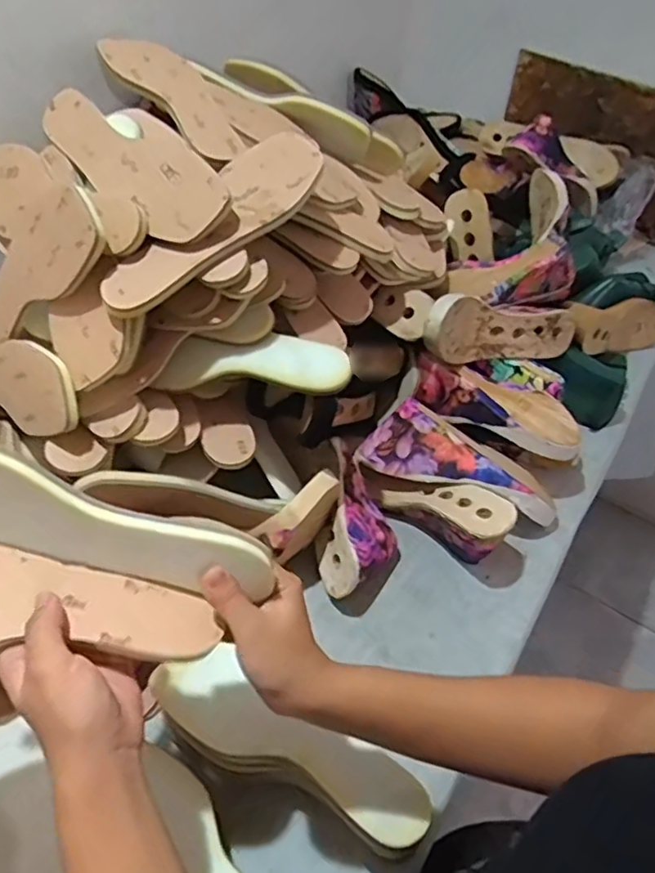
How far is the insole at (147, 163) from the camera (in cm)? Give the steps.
Opposite edges: (53, 98), (213, 226)
Actual size ≈ 18.6 cm
Size in the image = √((213 − 53)² + (226 − 98)²) = 205 px
Focal length ≈ 610 px
Distance = focal length × actual size ÷ size in the image = 610 × 18.6 ÷ 205 = 55.3 cm
